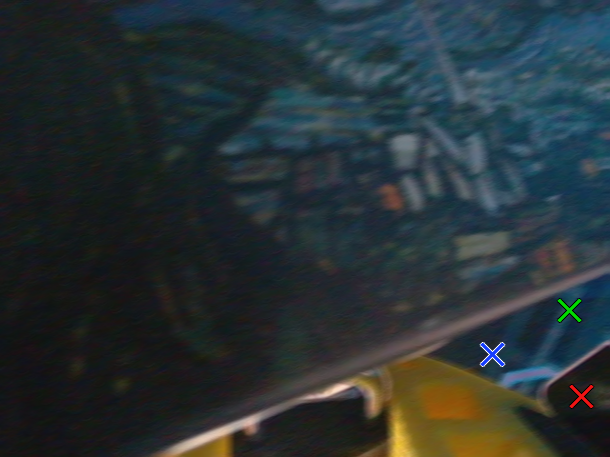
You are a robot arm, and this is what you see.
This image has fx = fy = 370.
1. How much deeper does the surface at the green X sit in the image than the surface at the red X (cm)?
48.4
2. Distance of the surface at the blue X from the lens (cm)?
67.1
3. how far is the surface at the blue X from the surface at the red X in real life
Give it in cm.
60.9
